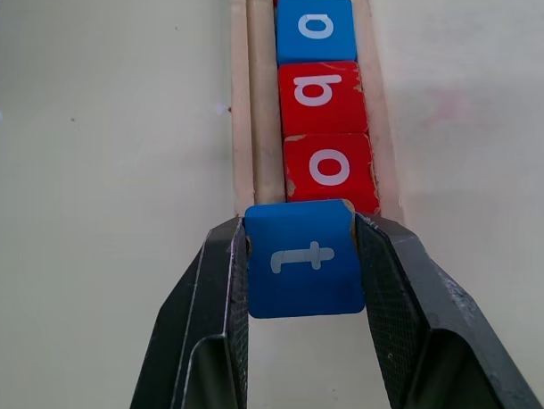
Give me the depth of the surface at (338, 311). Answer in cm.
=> 9.3 cm
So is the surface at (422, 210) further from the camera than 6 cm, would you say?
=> Yep
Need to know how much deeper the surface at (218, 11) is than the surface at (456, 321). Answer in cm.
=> 9.4 cm
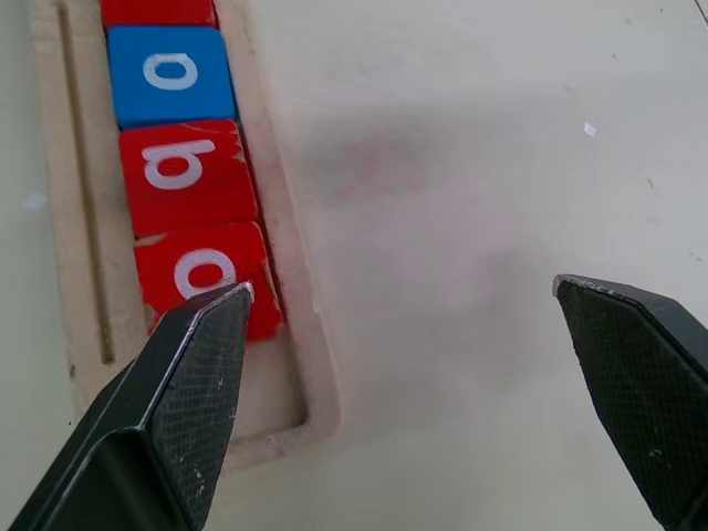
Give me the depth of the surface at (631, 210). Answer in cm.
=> 15.0 cm
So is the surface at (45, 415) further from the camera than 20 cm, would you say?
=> Nope
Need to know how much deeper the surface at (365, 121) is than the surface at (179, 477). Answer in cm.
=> 7.7 cm
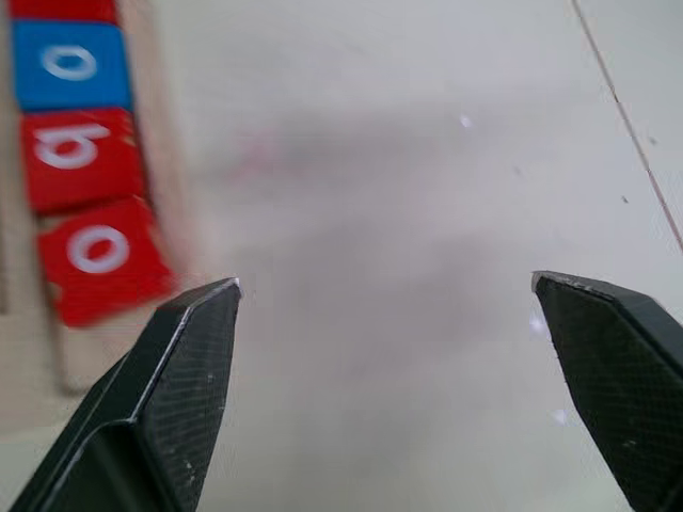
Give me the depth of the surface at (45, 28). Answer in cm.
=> 13.3 cm
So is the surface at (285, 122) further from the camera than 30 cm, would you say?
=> Nope
